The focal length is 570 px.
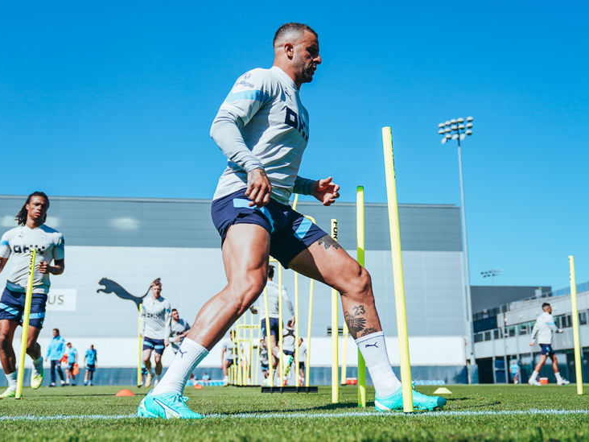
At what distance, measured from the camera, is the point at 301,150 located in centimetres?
312

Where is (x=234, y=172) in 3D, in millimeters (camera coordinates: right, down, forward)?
(-302, -244, 2900)

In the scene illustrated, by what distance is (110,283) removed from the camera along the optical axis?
32.3 metres

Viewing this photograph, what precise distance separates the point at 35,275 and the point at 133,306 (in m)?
27.5

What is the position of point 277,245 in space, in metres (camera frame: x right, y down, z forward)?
(-0.09, 0.13, 3.07)

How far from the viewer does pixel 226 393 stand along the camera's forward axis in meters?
7.15

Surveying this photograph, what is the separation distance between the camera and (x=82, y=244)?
3277 centimetres

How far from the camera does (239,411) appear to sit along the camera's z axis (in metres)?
3.12

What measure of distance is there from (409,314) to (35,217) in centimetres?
3018

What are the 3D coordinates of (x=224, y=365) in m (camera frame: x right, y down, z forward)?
(-2.51, 5.15, 20.58)

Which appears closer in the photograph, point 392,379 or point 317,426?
point 317,426

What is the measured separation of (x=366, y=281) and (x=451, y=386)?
10895 mm

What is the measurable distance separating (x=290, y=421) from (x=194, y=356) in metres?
0.53

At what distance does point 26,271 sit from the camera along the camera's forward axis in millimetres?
5867

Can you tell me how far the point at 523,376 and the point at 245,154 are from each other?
3455 cm

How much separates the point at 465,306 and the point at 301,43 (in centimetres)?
3376

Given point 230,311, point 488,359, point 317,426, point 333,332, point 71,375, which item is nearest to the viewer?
point 317,426

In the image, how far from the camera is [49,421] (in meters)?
2.52

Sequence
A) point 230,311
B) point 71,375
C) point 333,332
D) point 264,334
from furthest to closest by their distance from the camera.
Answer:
point 71,375 > point 264,334 > point 333,332 > point 230,311

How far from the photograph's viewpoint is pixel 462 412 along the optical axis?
2675 mm

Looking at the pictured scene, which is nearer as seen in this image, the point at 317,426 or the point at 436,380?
the point at 317,426

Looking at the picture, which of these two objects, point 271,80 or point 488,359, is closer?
point 271,80

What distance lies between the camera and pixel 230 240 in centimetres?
270
